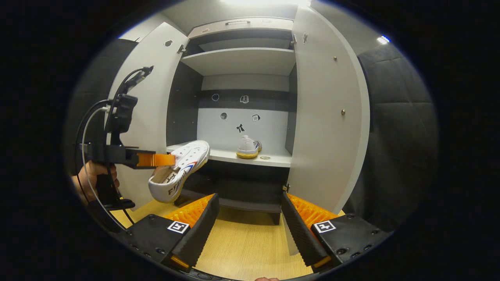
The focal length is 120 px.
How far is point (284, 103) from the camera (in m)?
0.582
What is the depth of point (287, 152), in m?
0.521
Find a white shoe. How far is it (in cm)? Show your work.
Location: (249, 146)
Edge pixels: (238, 143), (258, 153)
Size in pixels = sqrt((258 - 238)**2 + (153 - 143)**2) = 22 px
Actual size ~ 6.9 cm
Depth = focal length * actual size / size in pixels = 120 * 6.9 / 22 = 37.6 cm
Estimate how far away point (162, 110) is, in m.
0.348
